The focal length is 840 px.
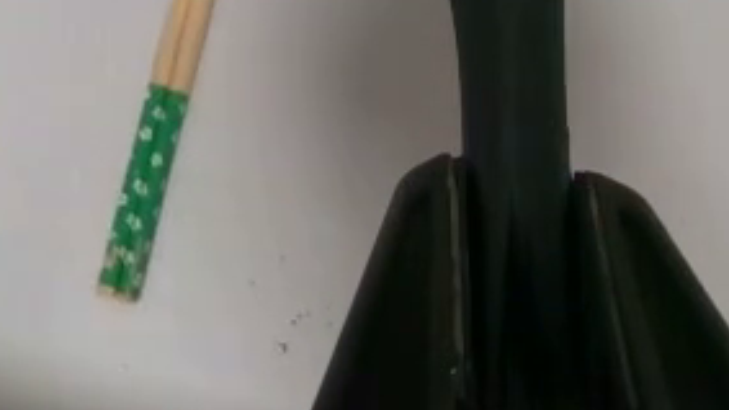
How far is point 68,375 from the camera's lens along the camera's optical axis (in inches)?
11.87

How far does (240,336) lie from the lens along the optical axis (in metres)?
0.298

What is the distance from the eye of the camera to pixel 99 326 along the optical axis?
11.91 inches

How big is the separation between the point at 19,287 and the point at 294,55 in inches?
4.94

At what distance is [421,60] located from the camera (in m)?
0.305

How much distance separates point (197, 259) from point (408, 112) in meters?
0.090

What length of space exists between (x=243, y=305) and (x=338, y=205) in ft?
0.157

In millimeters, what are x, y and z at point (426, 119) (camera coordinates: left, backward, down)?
(-23, -302, -31)

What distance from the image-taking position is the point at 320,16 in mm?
311

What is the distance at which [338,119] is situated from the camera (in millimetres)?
305

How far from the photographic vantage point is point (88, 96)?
313 millimetres

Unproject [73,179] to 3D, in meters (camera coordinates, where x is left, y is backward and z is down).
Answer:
(0.101, -0.310, -0.009)

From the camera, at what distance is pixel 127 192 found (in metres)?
0.306

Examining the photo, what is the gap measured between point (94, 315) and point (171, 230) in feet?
0.129

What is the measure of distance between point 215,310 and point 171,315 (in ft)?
0.050

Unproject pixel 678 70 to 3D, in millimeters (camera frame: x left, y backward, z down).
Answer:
(-114, -296, -49)

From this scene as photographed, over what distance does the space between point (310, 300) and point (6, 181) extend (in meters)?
0.115

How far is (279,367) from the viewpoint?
0.295 m
